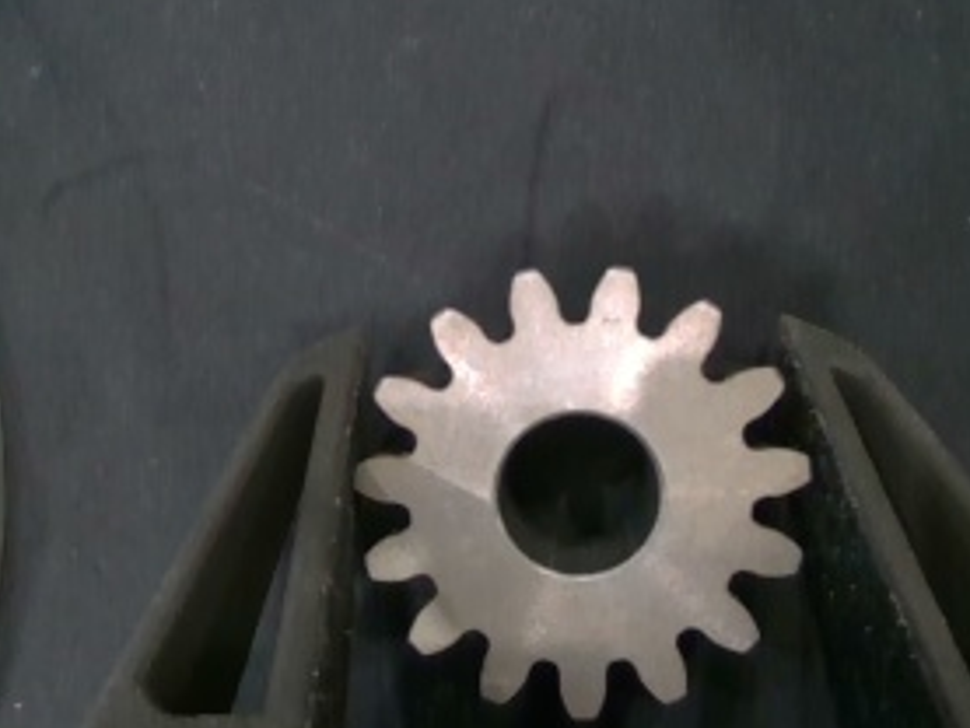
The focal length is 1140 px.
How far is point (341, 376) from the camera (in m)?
0.112
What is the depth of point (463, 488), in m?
0.111
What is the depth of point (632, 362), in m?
0.110
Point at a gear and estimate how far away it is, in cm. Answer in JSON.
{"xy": [579, 484], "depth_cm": 12.2}
